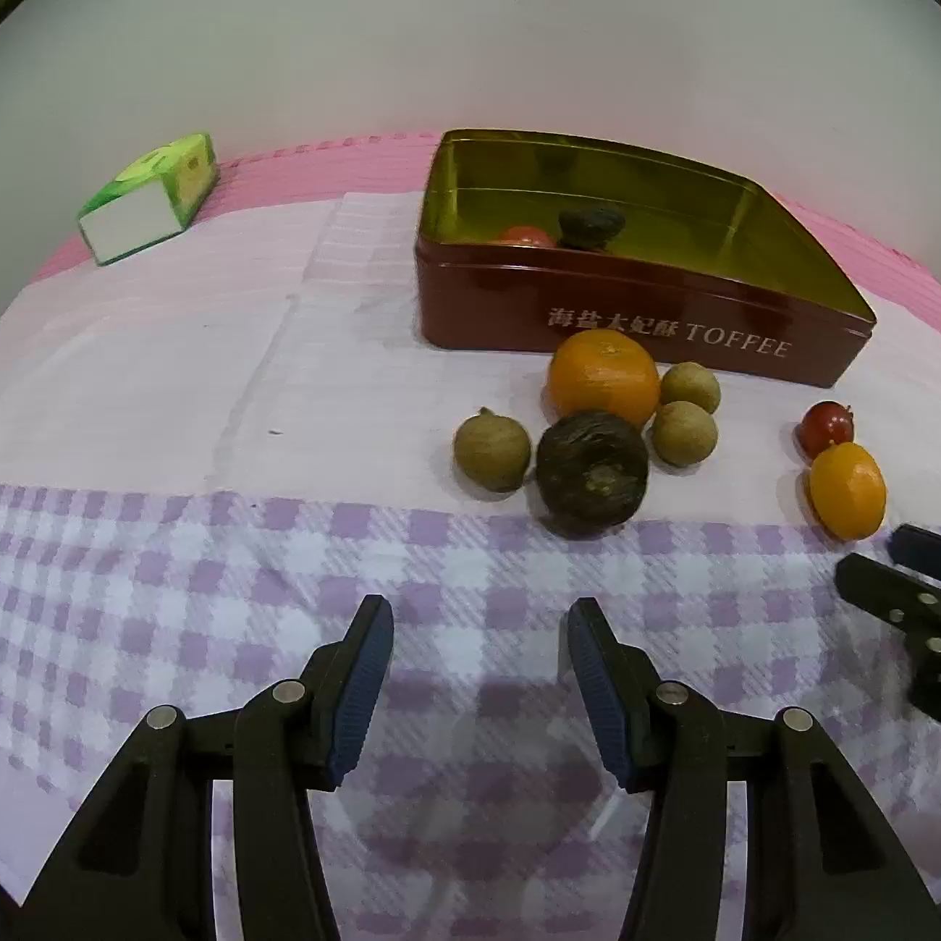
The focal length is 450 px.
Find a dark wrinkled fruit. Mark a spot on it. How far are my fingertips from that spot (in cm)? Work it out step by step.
Where the fingertips would meet: pixel (477, 606), depth ≈ 13.1 cm
Dark wrinkled fruit: pixel (590, 459), depth ≈ 13.2 cm
Ahead = object depth - fingertip depth = 13.2 - 13.1 = 0.1 cm
Right of the fingertips ≈ 3.4 cm
Down from the fingertips ≈ -4.4 cm
Total distance = √(ahead² + right² + down²) = √(0.1² + 3.4² + (-4.4)²) = 5.6 cm
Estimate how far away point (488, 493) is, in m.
0.153
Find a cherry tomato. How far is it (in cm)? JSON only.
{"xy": [827, 423], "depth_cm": 15.0}
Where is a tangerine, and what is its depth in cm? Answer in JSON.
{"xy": [606, 370], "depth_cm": 14.3}
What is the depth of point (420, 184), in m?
0.275
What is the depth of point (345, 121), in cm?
32.2
